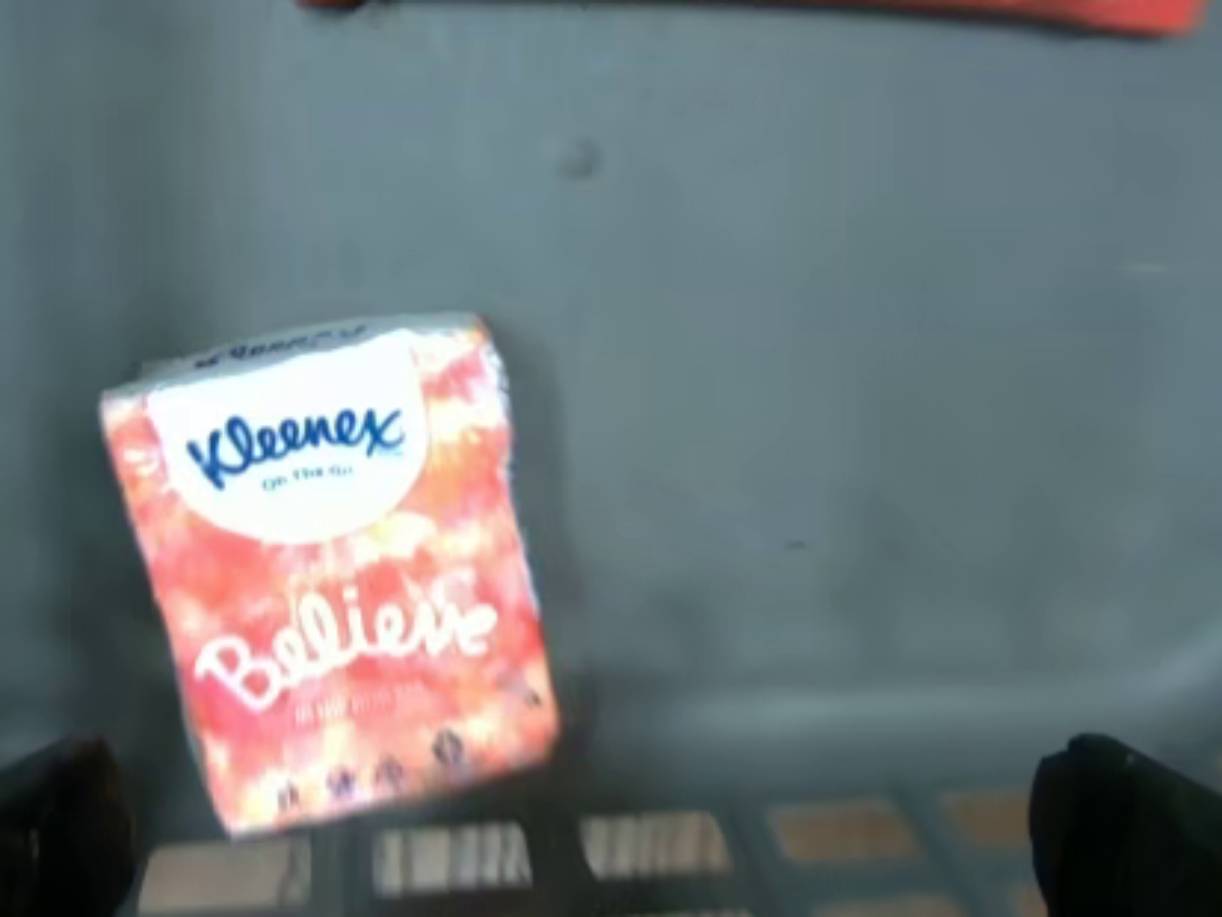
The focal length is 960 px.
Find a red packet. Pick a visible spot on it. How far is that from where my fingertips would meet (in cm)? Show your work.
Where the fingertips would meet: at (584, 785), depth ≈ 9.5 cm
Red packet: at (312, 445), depth ≈ 13.4 cm
Ahead = object depth - fingertip depth = 13.4 - 9.5 = 3.9 cm
Right of the fingertips ≈ -3.8 cm
Down from the fingertips ≈ -3.4 cm
Straight-line distance = √(ahead² + right² + down²) = √(3.9² + (-3.8)² + (-3.4)²) = 6.4 cm
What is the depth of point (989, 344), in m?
0.18
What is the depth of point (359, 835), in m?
0.17
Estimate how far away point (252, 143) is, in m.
0.15
